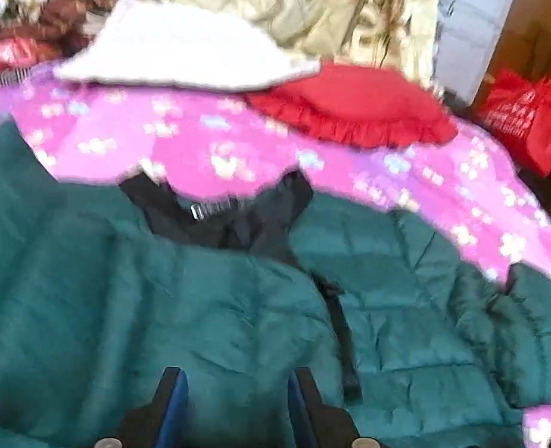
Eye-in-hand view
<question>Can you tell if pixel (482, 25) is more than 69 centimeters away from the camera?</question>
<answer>yes</answer>
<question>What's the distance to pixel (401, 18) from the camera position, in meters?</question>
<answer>0.734 meters</answer>
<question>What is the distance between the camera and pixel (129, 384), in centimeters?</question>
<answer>15.4 centimeters</answer>
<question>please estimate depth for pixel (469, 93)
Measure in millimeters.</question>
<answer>1150 millimeters</answer>
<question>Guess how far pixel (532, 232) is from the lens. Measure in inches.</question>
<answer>20.0 inches</answer>
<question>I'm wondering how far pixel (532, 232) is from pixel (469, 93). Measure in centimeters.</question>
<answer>85.3 centimeters</answer>
